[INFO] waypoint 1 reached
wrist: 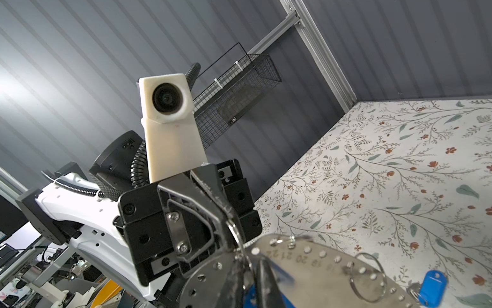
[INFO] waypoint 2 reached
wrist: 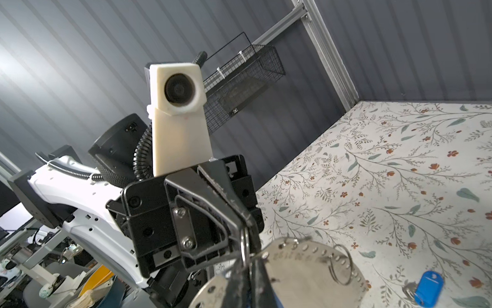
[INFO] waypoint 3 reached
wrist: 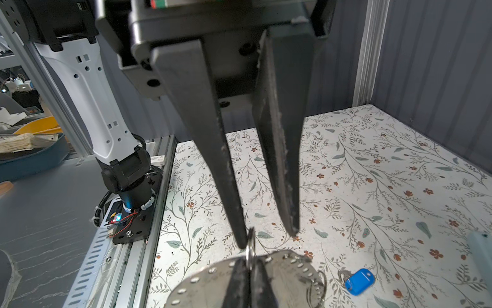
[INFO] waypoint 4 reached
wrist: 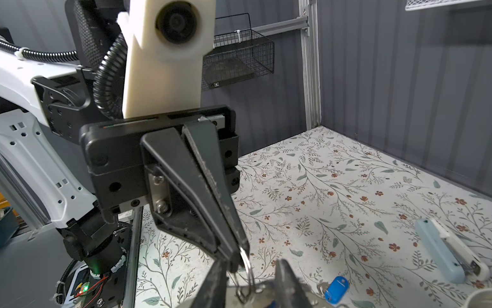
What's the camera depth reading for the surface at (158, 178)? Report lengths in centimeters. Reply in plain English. 13.3 centimetres.
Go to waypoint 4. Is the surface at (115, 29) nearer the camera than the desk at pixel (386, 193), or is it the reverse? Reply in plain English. The closer one is the surface at (115, 29).
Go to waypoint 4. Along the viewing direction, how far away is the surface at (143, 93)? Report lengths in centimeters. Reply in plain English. That's 12.6 centimetres.
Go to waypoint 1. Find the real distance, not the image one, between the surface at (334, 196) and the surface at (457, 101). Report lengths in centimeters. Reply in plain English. Looks like 34.4 centimetres.
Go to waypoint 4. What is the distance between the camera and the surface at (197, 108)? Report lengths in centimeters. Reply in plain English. 15.4 centimetres from the camera.
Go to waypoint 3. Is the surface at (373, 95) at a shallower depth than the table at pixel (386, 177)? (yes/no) no
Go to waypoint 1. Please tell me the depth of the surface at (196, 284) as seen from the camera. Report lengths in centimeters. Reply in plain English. Roughly 12.6 centimetres from the viewpoint.
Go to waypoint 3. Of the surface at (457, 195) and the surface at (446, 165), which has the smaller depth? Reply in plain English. The closer one is the surface at (457, 195).
